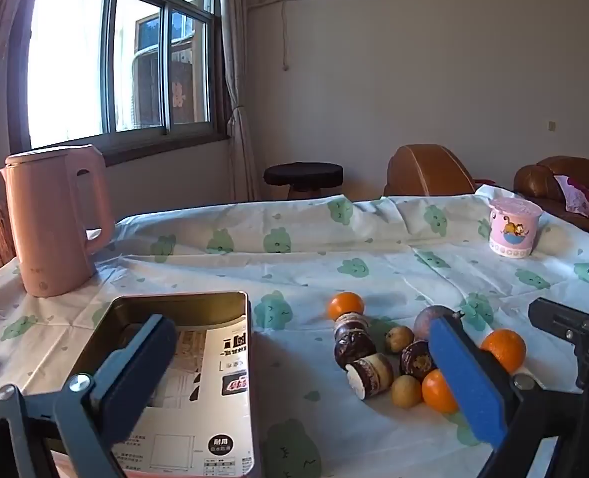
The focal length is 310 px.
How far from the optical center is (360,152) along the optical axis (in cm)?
247.6

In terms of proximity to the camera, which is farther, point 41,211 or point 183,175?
point 183,175

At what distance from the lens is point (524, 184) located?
1.954 metres

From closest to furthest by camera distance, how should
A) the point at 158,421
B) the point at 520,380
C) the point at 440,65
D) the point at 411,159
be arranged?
the point at 520,380 → the point at 158,421 → the point at 411,159 → the point at 440,65

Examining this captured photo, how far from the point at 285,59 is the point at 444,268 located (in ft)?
8.224

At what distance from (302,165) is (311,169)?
0.142m

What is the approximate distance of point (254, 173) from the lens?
8.151 feet

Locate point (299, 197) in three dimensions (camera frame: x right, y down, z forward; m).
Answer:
(0.038, -0.306, 2.247)

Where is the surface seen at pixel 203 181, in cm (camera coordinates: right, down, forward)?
(-64.2, -40.6, 206.8)

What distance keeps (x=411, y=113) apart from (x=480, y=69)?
0.781m

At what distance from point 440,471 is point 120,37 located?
1959mm

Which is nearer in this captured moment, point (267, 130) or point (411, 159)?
point (411, 159)

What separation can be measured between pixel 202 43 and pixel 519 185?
9.260 feet

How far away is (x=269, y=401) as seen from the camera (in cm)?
22.1

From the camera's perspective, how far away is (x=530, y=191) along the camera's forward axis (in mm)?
1887

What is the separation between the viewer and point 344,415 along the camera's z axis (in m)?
0.204

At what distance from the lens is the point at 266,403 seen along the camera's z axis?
0.718ft

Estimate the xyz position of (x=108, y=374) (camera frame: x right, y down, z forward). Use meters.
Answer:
(-0.055, 0.040, 0.072)

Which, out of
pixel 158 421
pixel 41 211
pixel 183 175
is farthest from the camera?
pixel 183 175

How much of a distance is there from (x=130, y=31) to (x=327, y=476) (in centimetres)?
199.5

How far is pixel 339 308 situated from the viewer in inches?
12.06

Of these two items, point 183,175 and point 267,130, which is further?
point 267,130

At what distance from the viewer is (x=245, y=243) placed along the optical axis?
1.594ft
